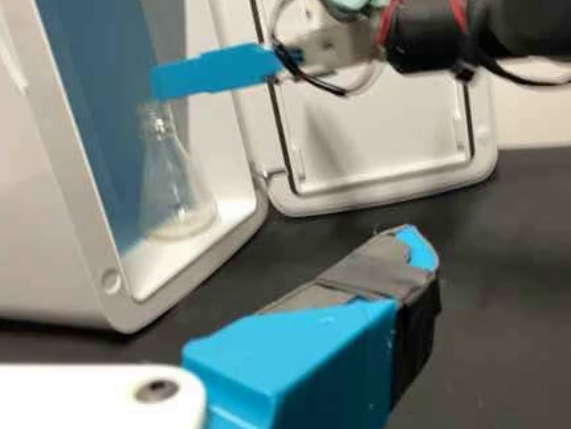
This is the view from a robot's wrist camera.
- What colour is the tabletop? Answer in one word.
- Black
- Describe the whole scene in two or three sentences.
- A white box-like appliance with its door open sits on a dark surface, and a clear conical glass flask stands just inside it. A robot arm with a blue finger reaches in from the upper right, with the finger near the top of the flask. In the foreground is a blue gripper finger partly wrapped in dark tape.
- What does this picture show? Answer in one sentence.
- It shows a robot arm with a blue finger reaching towards a clear glass flask inside an open white appliance, with another blue, taped gripper finger in the foreground.
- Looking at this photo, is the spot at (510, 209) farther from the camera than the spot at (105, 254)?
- yes
